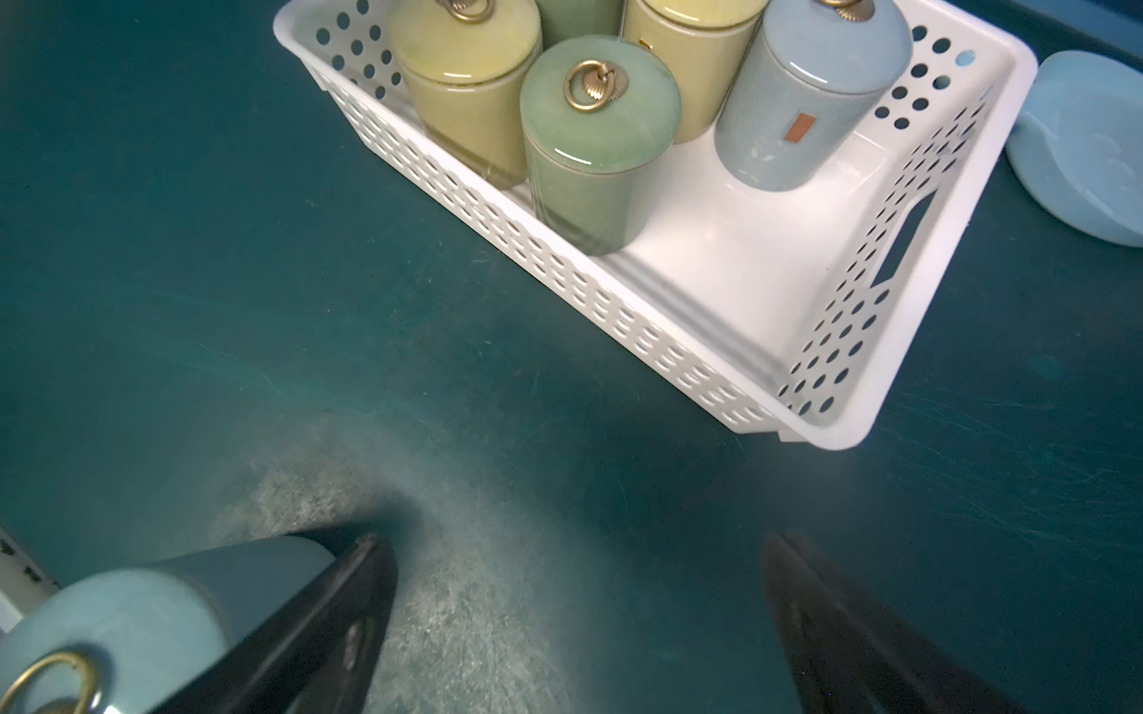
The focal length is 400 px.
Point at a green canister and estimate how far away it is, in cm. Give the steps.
Position in the image: (600, 105)
Opposite edges: (523, 119), (660, 164)
Apparent size = √((660 − 523)² + (164 − 119)²) = 144 px
Actual size ≈ 7.0 cm
Depth = focal length × actual size / apparent size = 400 × 7.0 / 144 = 19.4 cm
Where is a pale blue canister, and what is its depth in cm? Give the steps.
Position in the image: (831, 50)
Opposite edges: (755, 37), (855, 125)
Apparent size = √((855 − 755)² + (125 − 37)²) = 133 px
Actual size ≈ 7.3 cm
Depth = focal length × actual size / apparent size = 400 × 7.3 / 133 = 22.0 cm
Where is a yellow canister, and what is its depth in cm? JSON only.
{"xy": [466, 46], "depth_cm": 20.3}
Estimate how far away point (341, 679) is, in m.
0.079
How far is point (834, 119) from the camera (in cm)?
22.3
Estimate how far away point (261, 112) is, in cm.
29.6
